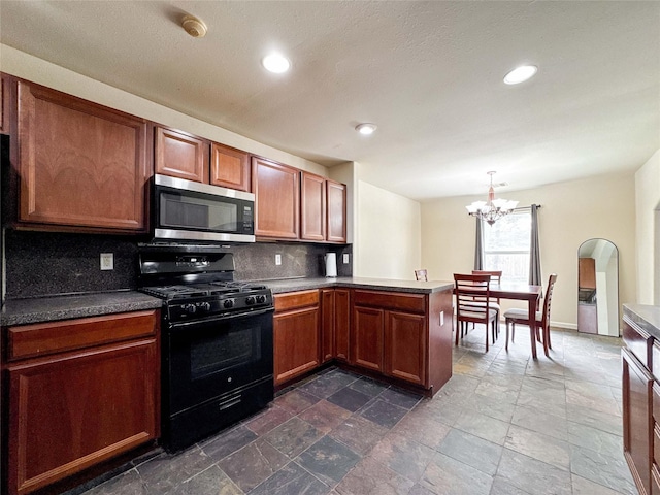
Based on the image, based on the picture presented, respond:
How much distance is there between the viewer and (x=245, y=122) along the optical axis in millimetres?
2545

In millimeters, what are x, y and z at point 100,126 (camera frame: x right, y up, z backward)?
(-1463, 772, -1773)

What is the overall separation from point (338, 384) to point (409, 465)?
3.54 ft

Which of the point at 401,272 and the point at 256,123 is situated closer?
the point at 256,123

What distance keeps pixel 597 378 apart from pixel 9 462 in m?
4.28

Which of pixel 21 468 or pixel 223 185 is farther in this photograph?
pixel 223 185

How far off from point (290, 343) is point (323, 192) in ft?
5.70

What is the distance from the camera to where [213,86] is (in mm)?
2006

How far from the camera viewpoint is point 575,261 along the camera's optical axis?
14.7ft

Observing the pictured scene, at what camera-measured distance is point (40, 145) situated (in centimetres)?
156

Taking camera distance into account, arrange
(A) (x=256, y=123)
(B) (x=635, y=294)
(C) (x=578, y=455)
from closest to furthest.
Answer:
1. (C) (x=578, y=455)
2. (A) (x=256, y=123)
3. (B) (x=635, y=294)

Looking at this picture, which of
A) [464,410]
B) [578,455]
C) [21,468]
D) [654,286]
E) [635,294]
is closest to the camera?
[21,468]

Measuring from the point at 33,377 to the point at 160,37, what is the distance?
1855 millimetres

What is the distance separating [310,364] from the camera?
266 cm

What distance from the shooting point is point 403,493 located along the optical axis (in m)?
1.40

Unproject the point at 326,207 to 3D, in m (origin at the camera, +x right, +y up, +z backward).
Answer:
(-0.04, 0.47, -3.32)

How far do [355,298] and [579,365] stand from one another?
2584 millimetres

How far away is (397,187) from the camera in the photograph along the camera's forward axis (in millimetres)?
4949

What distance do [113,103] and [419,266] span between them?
18.7ft

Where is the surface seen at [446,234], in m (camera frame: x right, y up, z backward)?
(2.45, 0.27, -5.88)

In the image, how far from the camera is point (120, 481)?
1.48 metres

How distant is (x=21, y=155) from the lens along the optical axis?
1499 mm

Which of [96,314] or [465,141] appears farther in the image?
[465,141]
